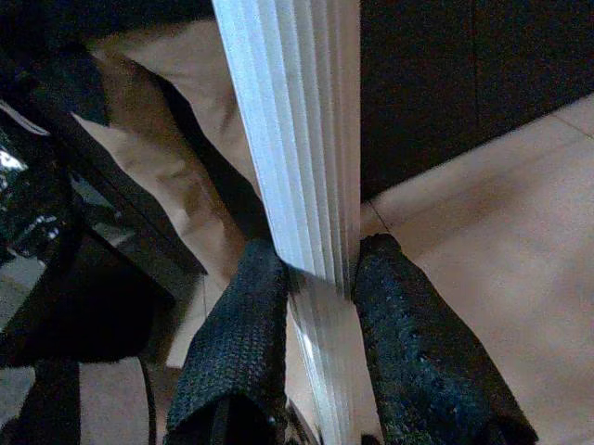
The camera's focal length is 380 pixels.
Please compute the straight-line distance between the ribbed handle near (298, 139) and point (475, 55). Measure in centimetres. Straight-line distance, the ribbed handle near (298, 139) to point (475, 55): 88.4 centimetres.
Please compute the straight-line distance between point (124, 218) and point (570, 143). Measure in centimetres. Straight-line distance, point (124, 218) to point (570, 143): 107.0 centimetres.
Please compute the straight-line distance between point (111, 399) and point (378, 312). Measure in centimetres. Straight-line distance, point (111, 399) to point (378, 312): 28.0 centimetres.
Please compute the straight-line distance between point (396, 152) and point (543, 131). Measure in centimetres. Straight-line distance, point (396, 152) to point (543, 131): 38.4 centimetres.
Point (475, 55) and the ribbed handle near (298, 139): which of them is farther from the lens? Of the pair point (475, 55) and the ribbed handle near (298, 139), the one farther out is point (475, 55).
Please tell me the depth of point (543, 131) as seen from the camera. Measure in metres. Looking through the camera, point (543, 131) is about 0.930 metres away.
